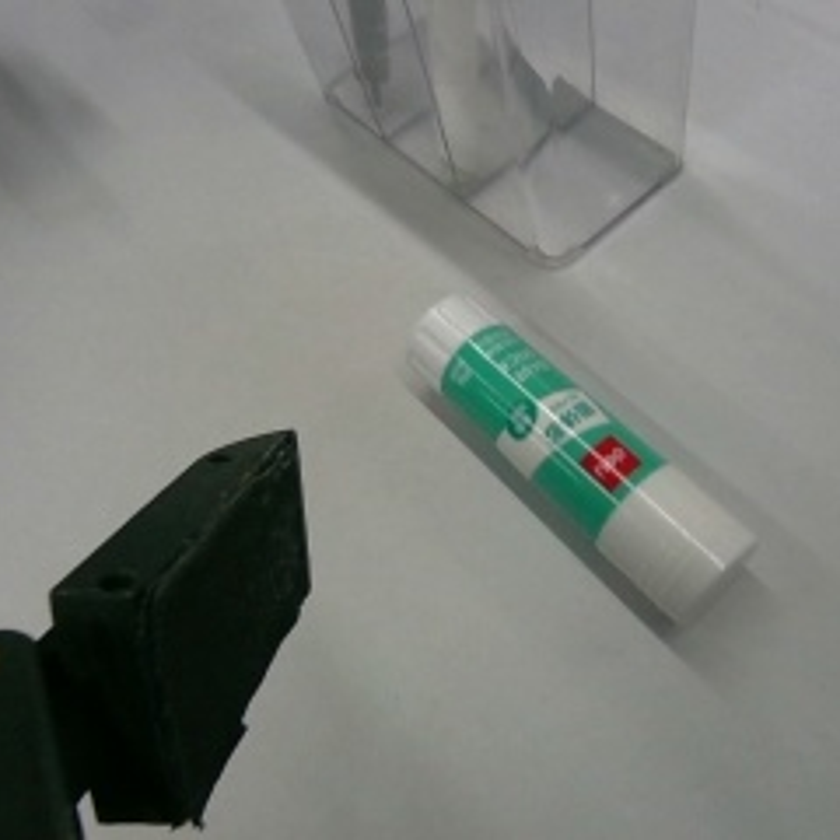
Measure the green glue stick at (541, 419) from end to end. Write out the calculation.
True span ≈ 9.5 cm
Edge pixels: (427, 314), (720, 584)
Apparent span = √((720 − 427)² + (584 − 314)²) = 398 px
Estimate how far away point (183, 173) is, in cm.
26.3
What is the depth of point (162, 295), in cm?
23.8
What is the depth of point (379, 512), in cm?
19.4
